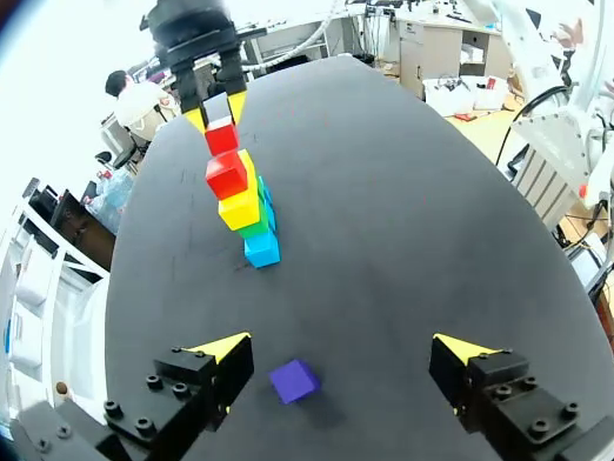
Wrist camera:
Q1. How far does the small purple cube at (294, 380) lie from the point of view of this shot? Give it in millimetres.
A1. I'd say 176 millimetres.

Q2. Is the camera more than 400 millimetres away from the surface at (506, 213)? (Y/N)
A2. N

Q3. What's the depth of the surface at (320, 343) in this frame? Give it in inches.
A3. 8.5 inches or so.

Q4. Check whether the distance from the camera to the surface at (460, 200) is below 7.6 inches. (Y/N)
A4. N

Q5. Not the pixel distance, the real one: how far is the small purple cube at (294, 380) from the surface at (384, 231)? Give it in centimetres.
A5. That's roughly 18.3 centimetres.

